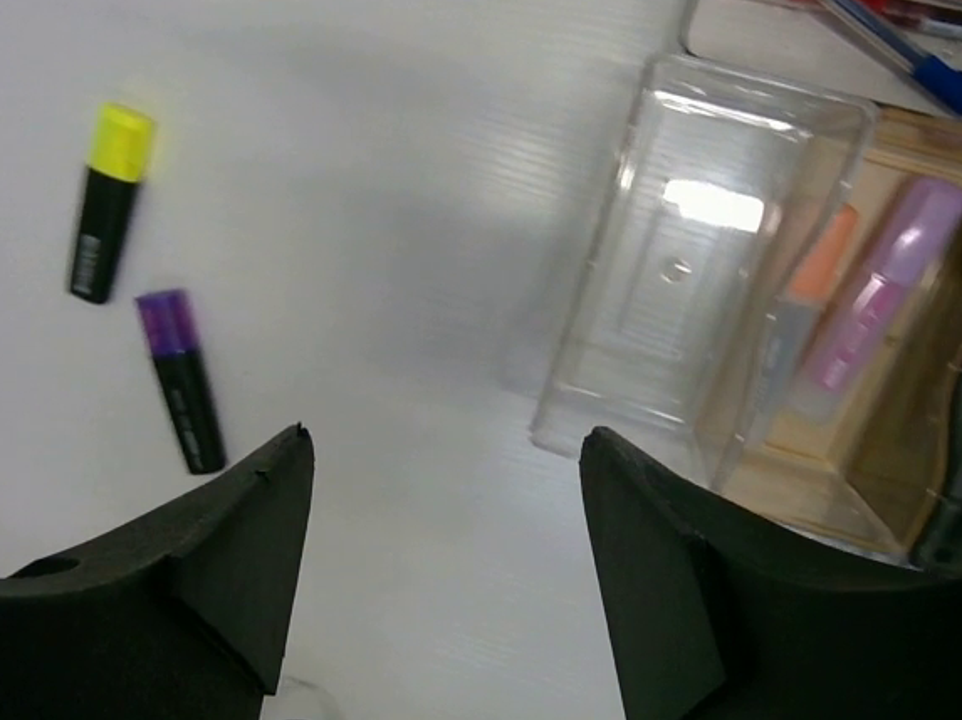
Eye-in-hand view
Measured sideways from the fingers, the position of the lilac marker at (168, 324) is 14.9 cm left.
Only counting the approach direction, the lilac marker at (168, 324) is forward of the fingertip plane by 15.7 cm.
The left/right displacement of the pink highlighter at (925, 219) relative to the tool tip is 19.9 cm right.
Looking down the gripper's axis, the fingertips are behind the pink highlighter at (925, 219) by 13.6 cm.
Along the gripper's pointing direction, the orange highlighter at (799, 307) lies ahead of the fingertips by 12.1 cm.
